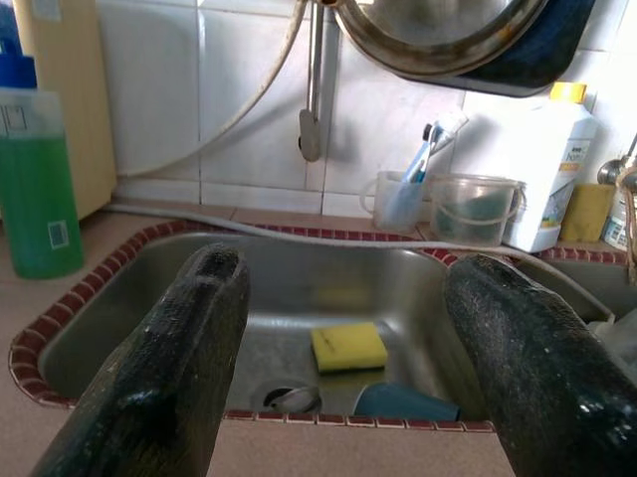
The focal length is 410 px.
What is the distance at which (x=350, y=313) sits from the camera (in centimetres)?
60.2

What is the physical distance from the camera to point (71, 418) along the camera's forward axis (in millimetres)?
57

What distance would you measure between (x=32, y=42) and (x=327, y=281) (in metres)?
0.431

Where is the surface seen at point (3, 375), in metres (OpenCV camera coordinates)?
(-0.213, 0.094, 0.268)

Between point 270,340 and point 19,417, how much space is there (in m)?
0.358

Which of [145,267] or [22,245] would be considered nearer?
[22,245]

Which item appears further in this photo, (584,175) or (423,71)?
(584,175)

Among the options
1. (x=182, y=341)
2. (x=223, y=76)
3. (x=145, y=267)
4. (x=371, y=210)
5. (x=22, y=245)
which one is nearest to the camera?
(x=182, y=341)

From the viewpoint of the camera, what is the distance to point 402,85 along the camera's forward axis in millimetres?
574

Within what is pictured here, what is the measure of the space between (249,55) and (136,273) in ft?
1.081

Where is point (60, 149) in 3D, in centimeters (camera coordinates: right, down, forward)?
(-23.7, -7.9, 36.2)

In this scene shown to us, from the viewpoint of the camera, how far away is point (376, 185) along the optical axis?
58.8 cm

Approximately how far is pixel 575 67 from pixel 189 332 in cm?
69.5

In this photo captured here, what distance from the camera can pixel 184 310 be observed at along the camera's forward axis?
0.069 m

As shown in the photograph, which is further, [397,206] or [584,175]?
[584,175]

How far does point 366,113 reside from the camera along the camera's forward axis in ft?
1.926

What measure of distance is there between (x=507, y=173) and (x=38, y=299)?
1.952ft

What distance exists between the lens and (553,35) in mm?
508

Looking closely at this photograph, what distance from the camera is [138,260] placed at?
1.561 feet

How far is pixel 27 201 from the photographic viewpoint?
1.160ft

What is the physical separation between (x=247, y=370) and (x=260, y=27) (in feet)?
1.522

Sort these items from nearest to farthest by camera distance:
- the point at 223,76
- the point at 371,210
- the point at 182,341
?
the point at 182,341, the point at 223,76, the point at 371,210

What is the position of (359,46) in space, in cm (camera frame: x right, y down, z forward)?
(5.3, -25.6, 53.6)
